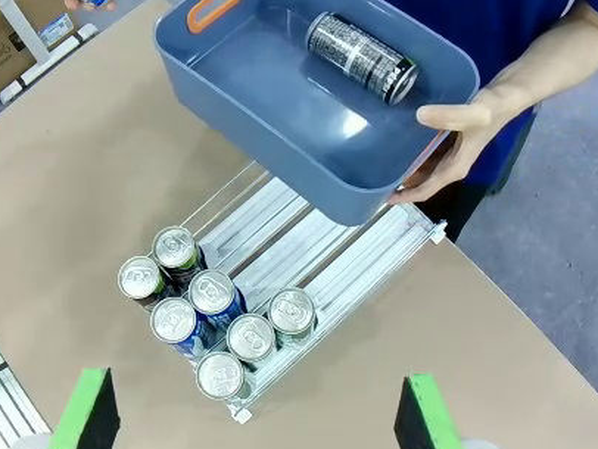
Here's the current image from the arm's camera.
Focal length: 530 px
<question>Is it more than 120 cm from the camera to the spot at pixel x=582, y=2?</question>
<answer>Nope.</answer>
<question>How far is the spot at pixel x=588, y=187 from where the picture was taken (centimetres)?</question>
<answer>166.7 cm.</answer>
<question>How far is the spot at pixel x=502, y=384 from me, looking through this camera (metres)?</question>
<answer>0.664 m.</answer>
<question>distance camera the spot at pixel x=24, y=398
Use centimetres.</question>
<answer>79.1 cm.</answer>
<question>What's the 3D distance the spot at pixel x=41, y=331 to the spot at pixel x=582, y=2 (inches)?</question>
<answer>33.1 in.</answer>
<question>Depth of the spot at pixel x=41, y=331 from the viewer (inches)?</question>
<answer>27.6 in.</answer>
